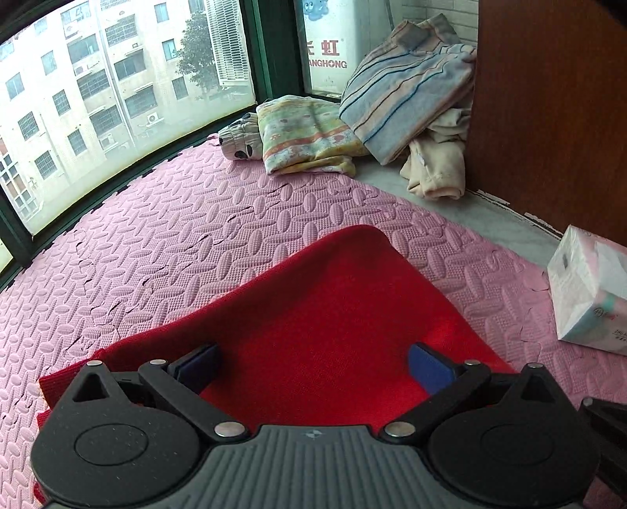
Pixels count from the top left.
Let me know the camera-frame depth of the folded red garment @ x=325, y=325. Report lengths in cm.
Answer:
about 14.8 cm
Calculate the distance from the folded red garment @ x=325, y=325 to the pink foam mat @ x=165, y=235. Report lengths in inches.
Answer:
about 9.6 in
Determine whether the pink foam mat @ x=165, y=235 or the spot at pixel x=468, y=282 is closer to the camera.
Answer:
the spot at pixel x=468, y=282
